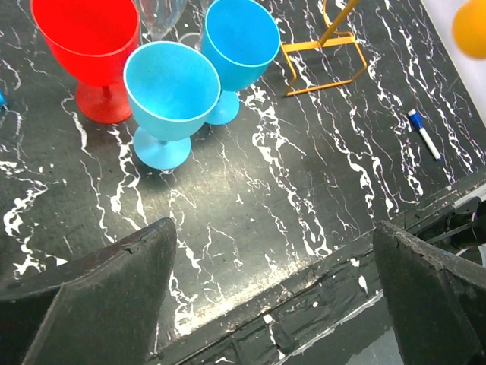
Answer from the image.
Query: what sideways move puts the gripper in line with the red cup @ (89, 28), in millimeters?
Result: 194 mm left.
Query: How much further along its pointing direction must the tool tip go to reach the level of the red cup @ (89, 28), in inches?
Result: 10 in.
